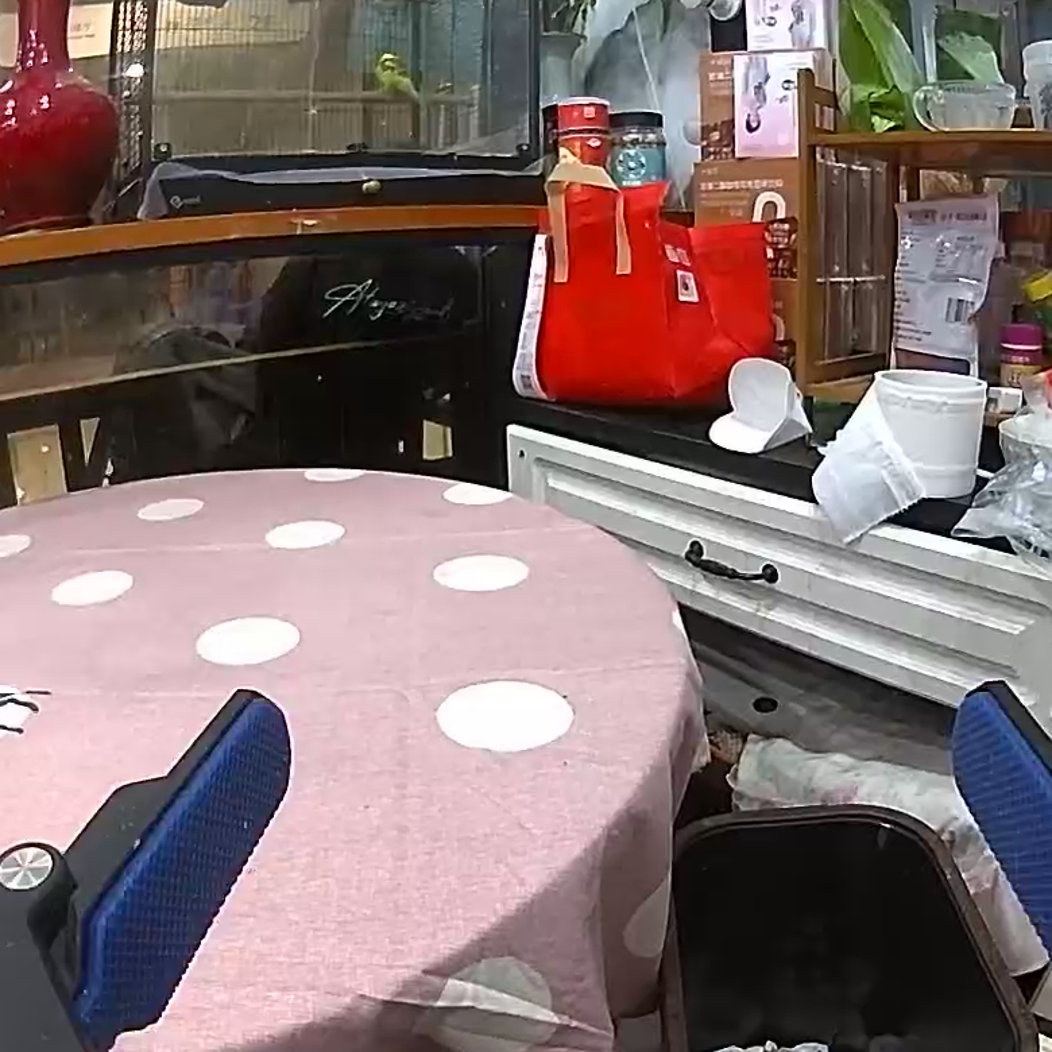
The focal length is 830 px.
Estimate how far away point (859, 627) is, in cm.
71.0
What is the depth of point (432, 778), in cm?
35.9
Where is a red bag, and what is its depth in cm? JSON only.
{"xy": [638, 306], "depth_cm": 91.2}
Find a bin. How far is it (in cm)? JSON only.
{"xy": [834, 927], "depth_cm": 57.5}
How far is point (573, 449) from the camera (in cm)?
96.8
